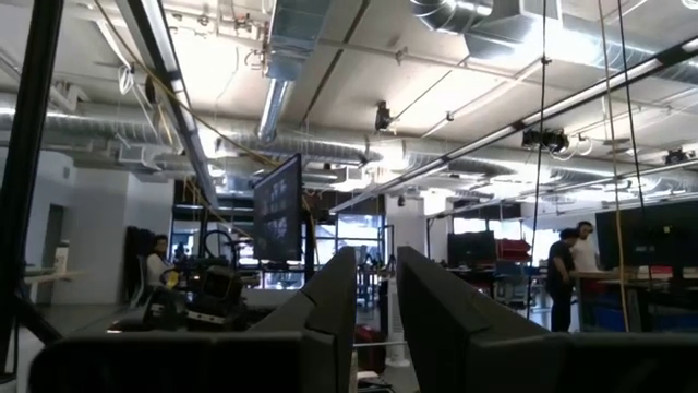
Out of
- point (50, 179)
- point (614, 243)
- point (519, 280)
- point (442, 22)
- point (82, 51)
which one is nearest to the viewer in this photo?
point (442, 22)

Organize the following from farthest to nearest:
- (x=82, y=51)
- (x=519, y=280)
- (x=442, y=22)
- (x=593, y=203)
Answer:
1. (x=593, y=203)
2. (x=519, y=280)
3. (x=82, y=51)
4. (x=442, y=22)

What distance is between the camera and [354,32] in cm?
274.2

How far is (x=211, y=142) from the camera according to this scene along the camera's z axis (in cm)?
422.1

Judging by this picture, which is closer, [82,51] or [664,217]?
[664,217]

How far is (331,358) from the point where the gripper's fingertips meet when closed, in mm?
57

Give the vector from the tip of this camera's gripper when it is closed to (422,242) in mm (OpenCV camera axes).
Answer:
(1039, 586, 4796)

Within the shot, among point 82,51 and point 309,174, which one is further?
point 309,174

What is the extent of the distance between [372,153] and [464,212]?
5.537 ft

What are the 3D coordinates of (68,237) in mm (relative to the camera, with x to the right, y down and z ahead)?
(-3641, 498, 4572)

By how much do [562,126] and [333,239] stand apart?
316.9cm

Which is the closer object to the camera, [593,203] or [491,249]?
[491,249]

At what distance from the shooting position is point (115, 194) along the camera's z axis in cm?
483.0

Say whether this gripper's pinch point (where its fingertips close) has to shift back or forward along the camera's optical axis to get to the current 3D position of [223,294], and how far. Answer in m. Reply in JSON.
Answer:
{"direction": "forward", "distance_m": 0.480}

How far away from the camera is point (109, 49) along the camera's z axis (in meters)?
2.910

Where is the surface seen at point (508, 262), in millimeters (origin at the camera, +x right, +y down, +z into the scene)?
(1863, 727, 4049)

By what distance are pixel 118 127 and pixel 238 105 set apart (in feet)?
4.195

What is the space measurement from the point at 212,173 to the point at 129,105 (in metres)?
1.245

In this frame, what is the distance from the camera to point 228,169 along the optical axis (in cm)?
460.5

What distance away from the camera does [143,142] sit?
392.0 cm

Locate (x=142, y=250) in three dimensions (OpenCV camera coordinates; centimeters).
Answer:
(-276.3, 69.2, 474.6)

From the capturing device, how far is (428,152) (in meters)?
4.466

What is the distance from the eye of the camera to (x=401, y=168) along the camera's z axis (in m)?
4.623

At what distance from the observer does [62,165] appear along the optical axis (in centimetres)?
464.3

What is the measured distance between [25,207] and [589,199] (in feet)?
20.080

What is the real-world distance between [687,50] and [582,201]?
359.0 cm

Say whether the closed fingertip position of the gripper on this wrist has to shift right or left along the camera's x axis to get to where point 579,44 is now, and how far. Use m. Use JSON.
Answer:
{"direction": "right", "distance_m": 1.450}
